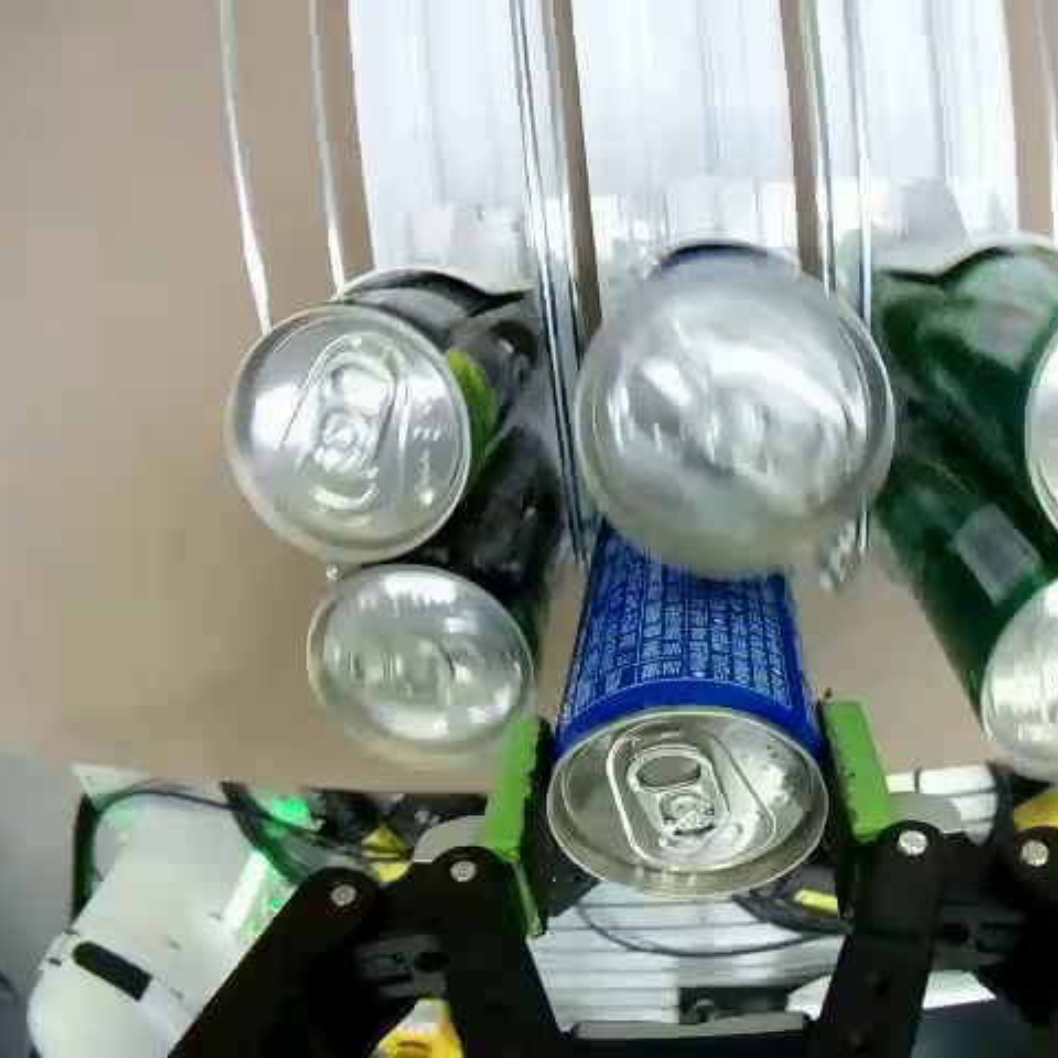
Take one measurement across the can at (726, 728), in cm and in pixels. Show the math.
Real size: about 4.5 cm
Endpoints: (566, 696), (821, 748)
Size in pixels = sqrt((821 - 566)^2 + (748 - 696)^2) = 260 px
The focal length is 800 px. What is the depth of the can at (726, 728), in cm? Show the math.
Distance from the camera = focal length * real size / size in pixels = 800 * 4.5 / 260 = 13.8 cm
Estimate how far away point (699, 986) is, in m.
0.61
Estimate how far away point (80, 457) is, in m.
0.29
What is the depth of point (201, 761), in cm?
35.6
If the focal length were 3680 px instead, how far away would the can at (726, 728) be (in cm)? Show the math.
Distance from the camera = focal length * real size / size in pixels = 3680 * 4.5 / 260 = 63.7 cm
